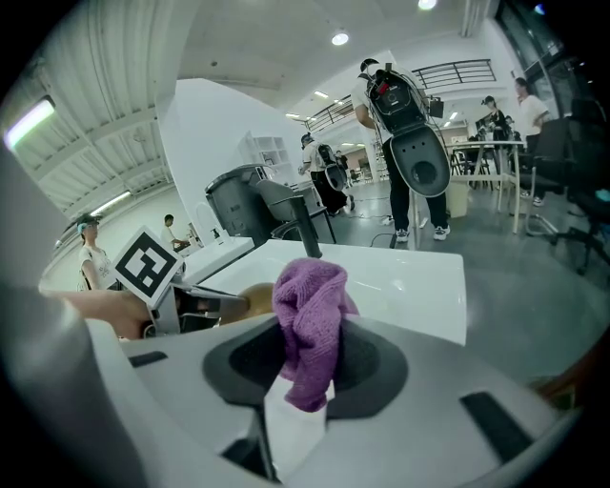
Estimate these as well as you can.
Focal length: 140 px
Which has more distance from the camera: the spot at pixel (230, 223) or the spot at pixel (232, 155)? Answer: My answer is the spot at pixel (232, 155).
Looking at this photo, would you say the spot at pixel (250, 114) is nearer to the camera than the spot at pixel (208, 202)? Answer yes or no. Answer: no
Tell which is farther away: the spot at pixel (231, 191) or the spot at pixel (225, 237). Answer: The spot at pixel (231, 191) lies farther out.
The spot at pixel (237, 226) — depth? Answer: It's about 1.26 metres away.
